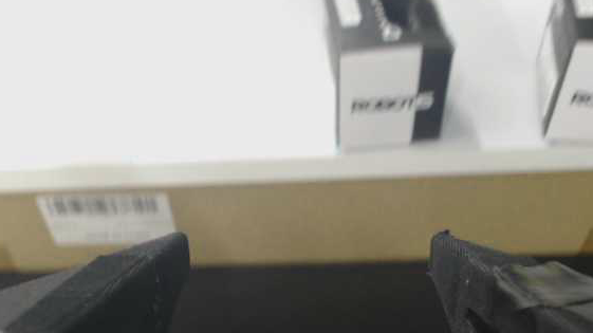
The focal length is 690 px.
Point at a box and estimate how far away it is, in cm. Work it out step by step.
Pixel: (390, 45)
Endpoints: (332, 64), (451, 53)
Size in the image = √((451 − 332)² + (64 − 53)²) = 120 px
Real size ≈ 5.0 cm
Distance = focal length × real size ÷ size in the image = 690 × 5.0 ÷ 120 = 28.8 cm
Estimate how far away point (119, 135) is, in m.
0.338
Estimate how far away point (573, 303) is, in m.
0.104
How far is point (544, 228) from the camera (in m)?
0.404
